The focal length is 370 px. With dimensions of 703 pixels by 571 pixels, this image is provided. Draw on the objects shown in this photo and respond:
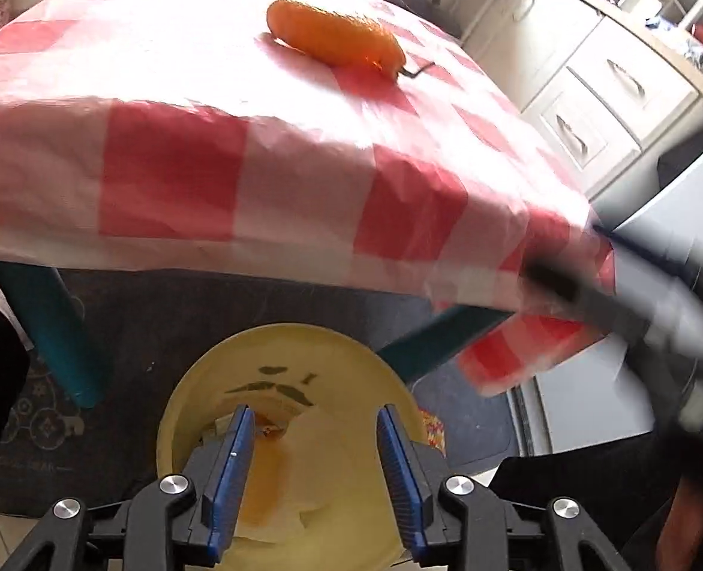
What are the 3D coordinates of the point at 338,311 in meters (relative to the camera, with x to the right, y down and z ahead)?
(-0.023, 0.045, 0.644)

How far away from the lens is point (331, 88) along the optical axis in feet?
0.590

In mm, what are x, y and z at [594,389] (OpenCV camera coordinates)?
(443, 172, 539)

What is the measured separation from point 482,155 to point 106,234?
8.47 inches

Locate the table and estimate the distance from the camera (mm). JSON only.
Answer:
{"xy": [170, 111], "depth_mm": 114}

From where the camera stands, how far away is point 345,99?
0.586 ft

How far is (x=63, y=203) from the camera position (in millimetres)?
105

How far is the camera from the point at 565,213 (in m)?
0.238

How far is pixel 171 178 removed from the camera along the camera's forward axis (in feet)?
0.399

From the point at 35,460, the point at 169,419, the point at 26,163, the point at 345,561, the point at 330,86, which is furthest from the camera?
the point at 35,460

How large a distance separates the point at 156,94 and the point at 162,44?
0.063 meters

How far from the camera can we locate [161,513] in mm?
59

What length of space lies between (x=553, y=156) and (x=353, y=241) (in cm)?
30.2

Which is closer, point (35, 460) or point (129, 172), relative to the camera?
point (129, 172)

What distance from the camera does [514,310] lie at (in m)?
0.238

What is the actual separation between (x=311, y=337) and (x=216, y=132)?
0.687 feet

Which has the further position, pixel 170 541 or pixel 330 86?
pixel 330 86

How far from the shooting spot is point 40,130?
0.090 m
